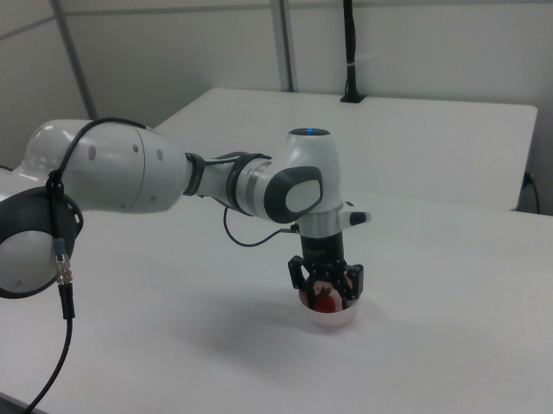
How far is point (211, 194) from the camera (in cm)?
85.4
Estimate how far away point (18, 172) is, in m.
0.582
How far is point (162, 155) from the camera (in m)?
0.636
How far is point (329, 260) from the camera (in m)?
0.906
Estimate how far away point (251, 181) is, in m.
0.803
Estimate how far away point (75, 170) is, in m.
0.573
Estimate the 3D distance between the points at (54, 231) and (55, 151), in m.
0.094
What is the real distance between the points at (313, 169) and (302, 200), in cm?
5.4
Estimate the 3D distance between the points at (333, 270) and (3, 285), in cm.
55.9
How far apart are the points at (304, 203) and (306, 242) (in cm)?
12.0
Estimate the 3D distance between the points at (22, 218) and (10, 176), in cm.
9.4
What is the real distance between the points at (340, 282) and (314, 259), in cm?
8.3
